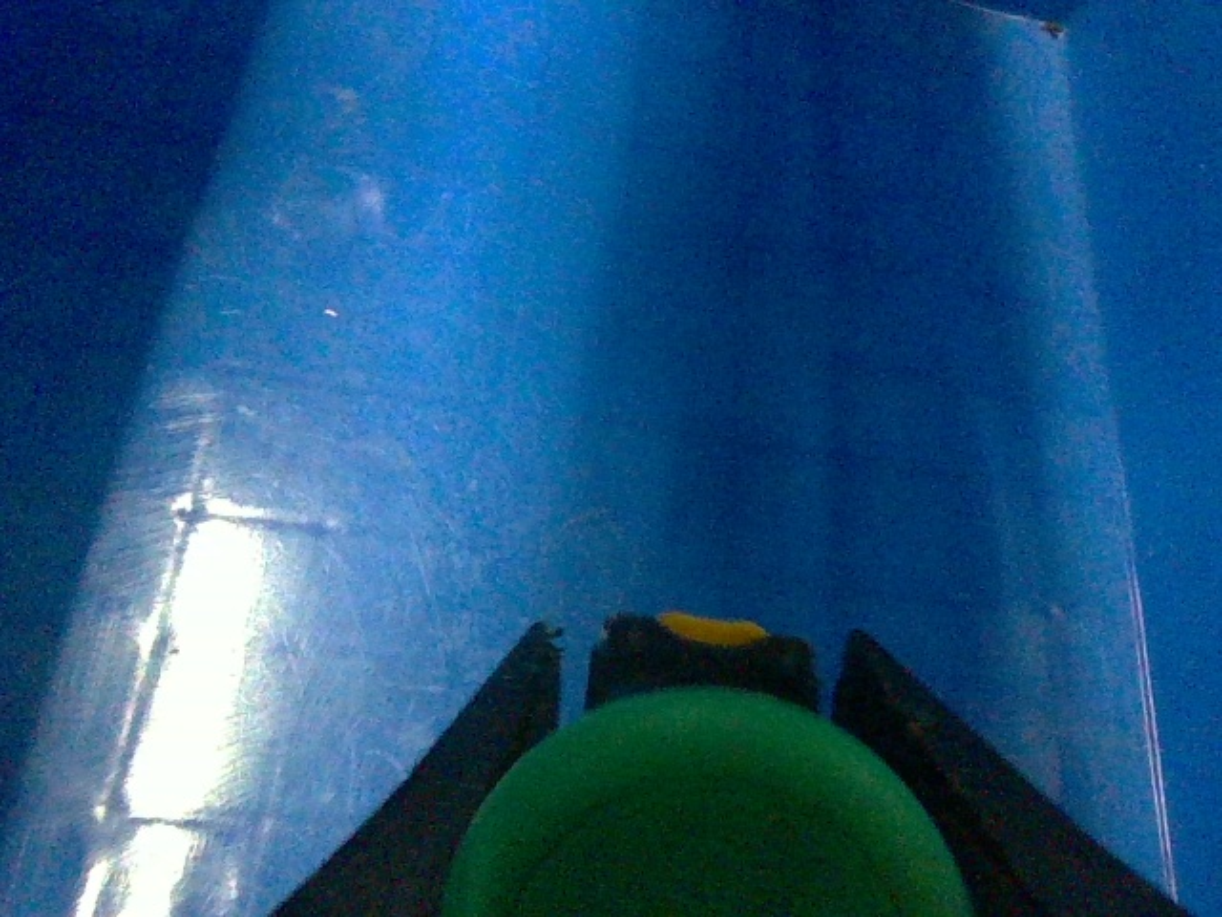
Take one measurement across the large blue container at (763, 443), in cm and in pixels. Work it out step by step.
Physical size ≈ 27.7 cm
Edges: (118, 461), (1117, 434)
Size in the image = √((1117 - 118)² + (461 - 434)²) = 999 px
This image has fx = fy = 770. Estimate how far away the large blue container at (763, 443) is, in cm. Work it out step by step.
Distance from the camera = focal length · physical size / size in the image = 770 · 27.7 / 999 = 21.4 cm
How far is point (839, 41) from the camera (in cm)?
26.5
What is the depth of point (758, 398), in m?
0.219
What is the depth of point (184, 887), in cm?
16.2
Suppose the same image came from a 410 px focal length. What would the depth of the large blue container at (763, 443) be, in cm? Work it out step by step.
Distance from the camera = focal length · physical size / size in the image = 410 · 27.7 / 999 = 11.4 cm
